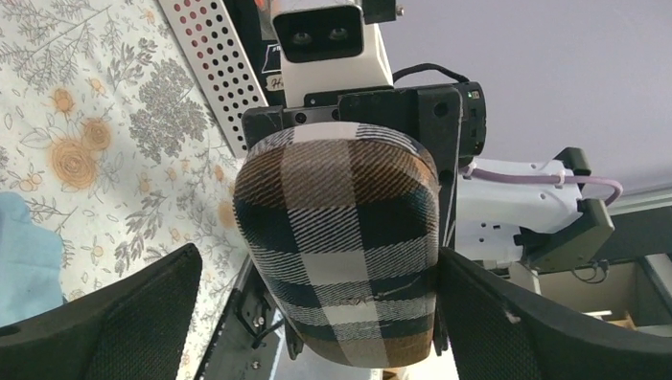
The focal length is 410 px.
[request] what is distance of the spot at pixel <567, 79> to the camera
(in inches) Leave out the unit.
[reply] 27.0
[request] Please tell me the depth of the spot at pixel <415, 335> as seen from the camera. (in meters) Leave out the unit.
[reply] 0.165
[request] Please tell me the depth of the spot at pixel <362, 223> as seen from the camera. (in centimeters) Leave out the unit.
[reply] 11.1
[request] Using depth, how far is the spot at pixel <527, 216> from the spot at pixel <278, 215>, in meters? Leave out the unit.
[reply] 0.352
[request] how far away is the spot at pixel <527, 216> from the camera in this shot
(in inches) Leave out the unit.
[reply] 15.7
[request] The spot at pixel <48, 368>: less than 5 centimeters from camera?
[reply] no
